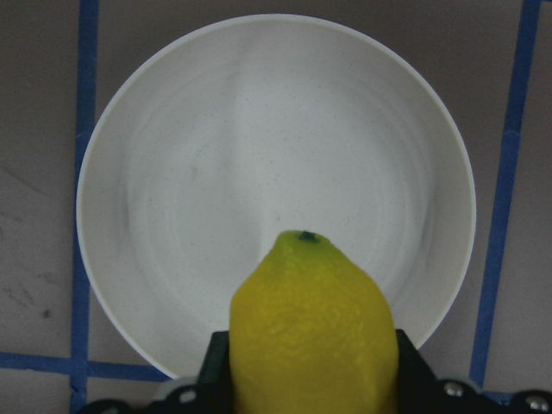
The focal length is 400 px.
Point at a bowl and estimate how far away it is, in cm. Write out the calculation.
Pixel: (269, 124)
Opposite edges: (76, 213), (469, 164)
Apparent size = sqrt((469 - 76)**2 + (213 - 164)**2) = 396 px
Actual size ~ 19.3 cm
Depth = focal length * actual size / apparent size = 400 * 19.3 / 396 = 19.5 cm
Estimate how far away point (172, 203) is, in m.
0.219
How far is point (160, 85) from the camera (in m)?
0.198
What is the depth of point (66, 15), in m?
0.208
